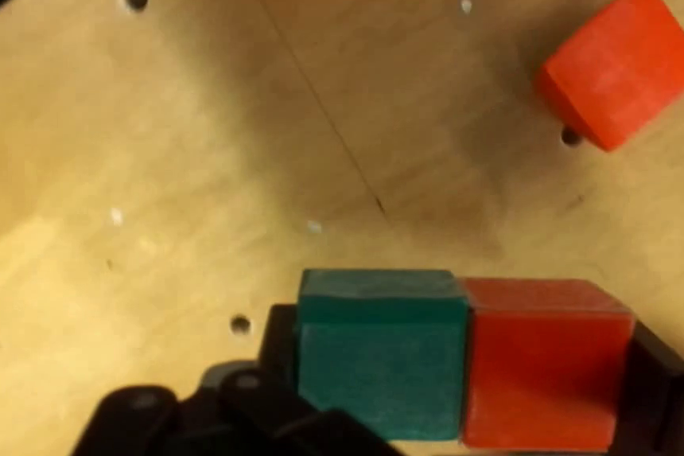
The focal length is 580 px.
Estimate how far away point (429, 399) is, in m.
0.14
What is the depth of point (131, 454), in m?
0.09
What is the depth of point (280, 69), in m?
0.23
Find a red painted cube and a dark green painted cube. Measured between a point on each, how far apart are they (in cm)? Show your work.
Red painted cube: at (549, 326), depth: about 13.8 cm
Dark green painted cube: at (379, 316), depth: about 13.9 cm
Offset in the image plane: about 4.0 cm
Depth offset = 13.9 - 13.8 = 0.1 cm
Total distance = sqrt(offset in the image plane^2 + depth offset^2) = sqrt(4.0^2 + 0.1^2) = 4.0 cm
